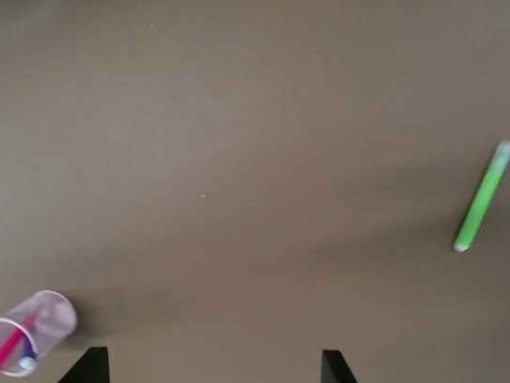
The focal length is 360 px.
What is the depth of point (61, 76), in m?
0.48
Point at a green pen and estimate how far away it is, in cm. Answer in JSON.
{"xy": [492, 177], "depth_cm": 41.4}
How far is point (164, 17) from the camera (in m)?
0.44
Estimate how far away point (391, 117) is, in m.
0.43
